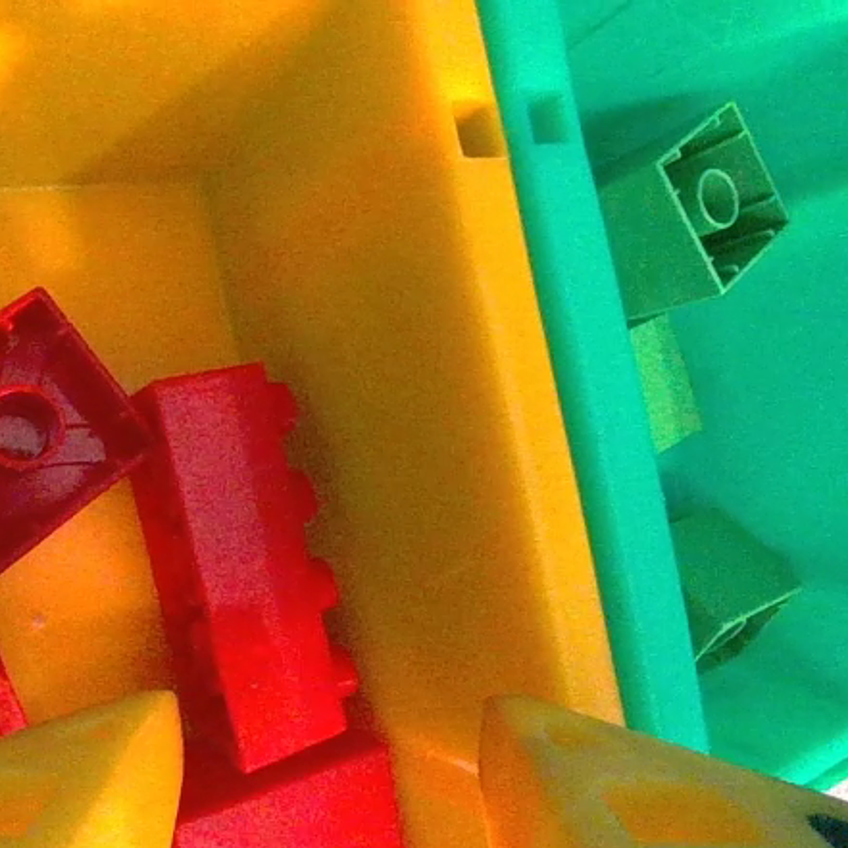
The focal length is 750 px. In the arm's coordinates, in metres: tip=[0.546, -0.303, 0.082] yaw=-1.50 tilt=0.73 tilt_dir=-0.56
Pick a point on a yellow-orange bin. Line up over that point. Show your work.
Yellow-orange bin: pixel (339, 231)
Where the gripper would land: (249, 692)
Error right in the image ≈ 0.006 m
Error up in the image ≈ 0.069 m
Image right, in the arm's axes = (cos(yaw), sin(yaw)) = (cos(-1.50), sin(-1.50)) = (0.071, -0.997)
Image up, in the arm's axes = (-sin(yaw), cos(yaw)) = (0.997, 0.071)
Move = error right × image right + error up × image up = 0.006 × (0.071, -0.997) + 0.069 × (0.997, 0.071) = (0.069, -0.001) m
New position = tip + move = (0.546, -0.303) + (0.069, -0.001) = (0.615, -0.304) m
Distance to move = √(0.069² + (-0.001)²) = 0.069 m
Lined up to begin with (within 0.02 m)? 0.069 ≥ 0.02, so no
